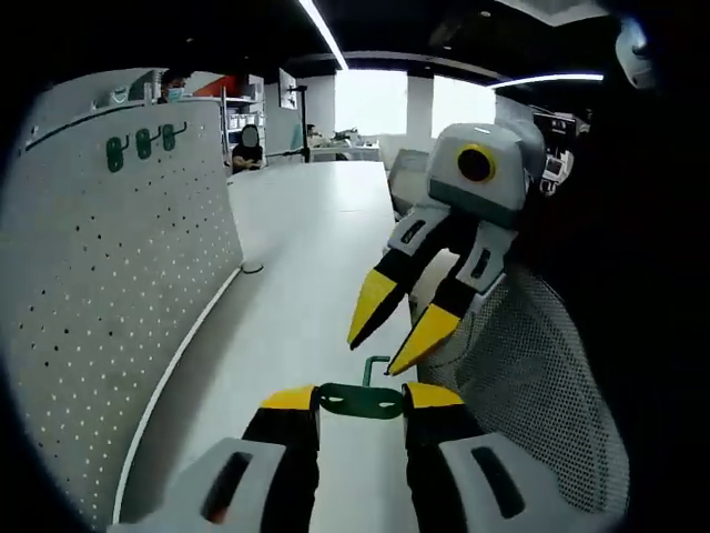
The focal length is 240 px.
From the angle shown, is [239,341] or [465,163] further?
[239,341]

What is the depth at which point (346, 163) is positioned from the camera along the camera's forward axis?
163.3 centimetres

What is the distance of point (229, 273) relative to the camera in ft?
1.46

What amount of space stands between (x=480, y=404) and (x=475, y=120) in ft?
20.46

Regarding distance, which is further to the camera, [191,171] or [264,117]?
[264,117]

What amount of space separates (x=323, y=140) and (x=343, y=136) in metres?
0.33

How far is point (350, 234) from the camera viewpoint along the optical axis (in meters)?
0.62

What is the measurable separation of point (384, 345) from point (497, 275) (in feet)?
0.75

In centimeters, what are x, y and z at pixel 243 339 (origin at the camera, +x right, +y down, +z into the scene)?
(-18.1, 10.1, 33.2)

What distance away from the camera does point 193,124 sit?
0.26m

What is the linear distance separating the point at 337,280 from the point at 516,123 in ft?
1.29

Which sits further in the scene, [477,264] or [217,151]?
[217,151]

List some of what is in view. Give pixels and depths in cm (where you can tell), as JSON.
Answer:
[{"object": "person", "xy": [250, 144]}, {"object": "green hook assembly", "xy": [361, 400], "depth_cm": 10.3}, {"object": "white table", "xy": [311, 244], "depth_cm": 57.5}, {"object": "white perforated mounting plate", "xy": [111, 278]}]

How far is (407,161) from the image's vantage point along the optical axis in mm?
1234

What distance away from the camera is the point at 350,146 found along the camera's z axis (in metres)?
3.14

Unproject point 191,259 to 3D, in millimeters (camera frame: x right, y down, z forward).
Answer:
(-279, -27, 323)

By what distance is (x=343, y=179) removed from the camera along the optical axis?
3.861ft

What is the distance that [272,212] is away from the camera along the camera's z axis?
78.5 centimetres
